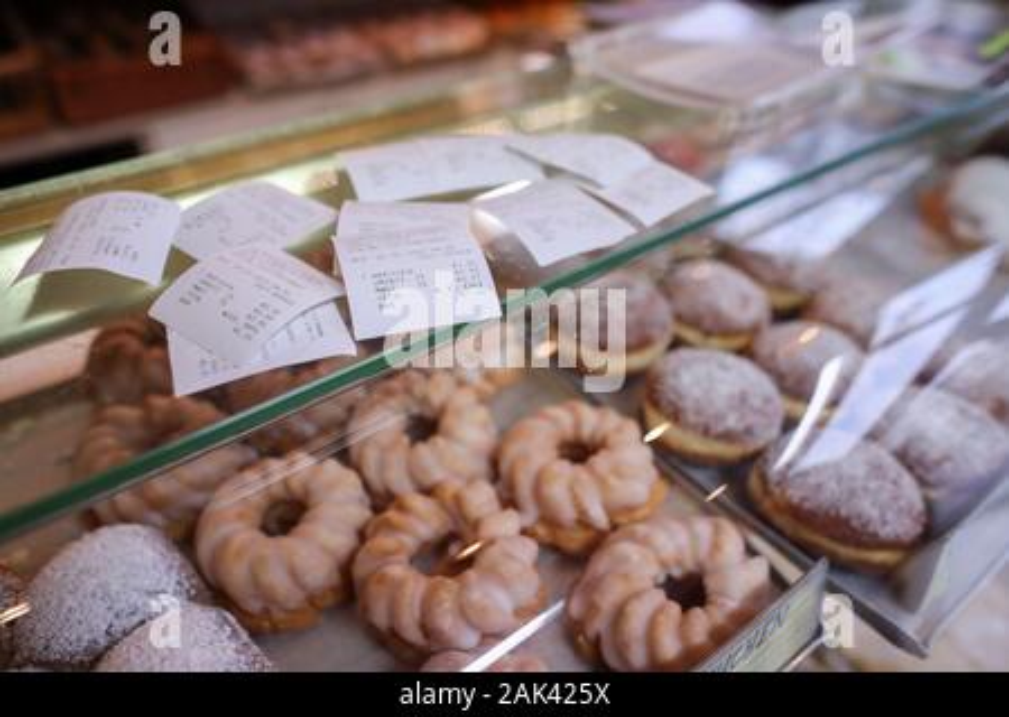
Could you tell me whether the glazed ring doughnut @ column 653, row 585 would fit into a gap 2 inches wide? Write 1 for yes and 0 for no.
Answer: 0
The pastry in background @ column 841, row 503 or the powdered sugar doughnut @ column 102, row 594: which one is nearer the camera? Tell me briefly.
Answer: Closer: the powdered sugar doughnut
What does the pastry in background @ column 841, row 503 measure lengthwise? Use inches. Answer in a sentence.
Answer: It comes to about 3.5 inches.
